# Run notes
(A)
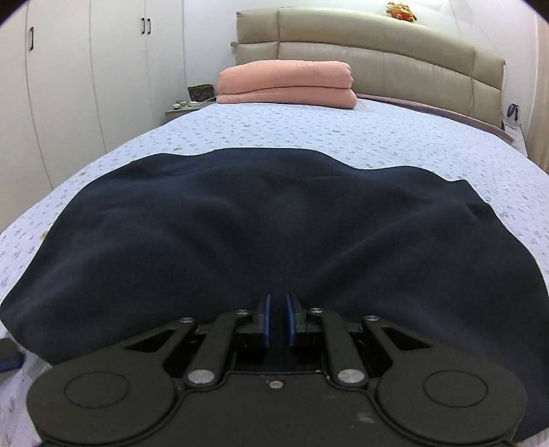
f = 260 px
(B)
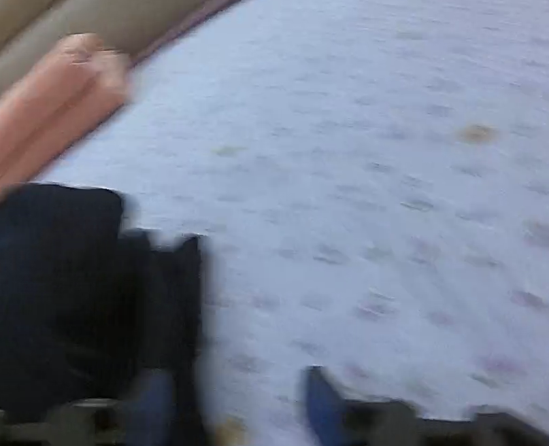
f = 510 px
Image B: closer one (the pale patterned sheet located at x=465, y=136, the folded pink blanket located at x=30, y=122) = pale patterned sheet
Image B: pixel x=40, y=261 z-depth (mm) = 232
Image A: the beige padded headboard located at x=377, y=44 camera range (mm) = 1201
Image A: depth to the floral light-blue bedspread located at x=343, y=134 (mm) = 587
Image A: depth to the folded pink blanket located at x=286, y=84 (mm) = 967
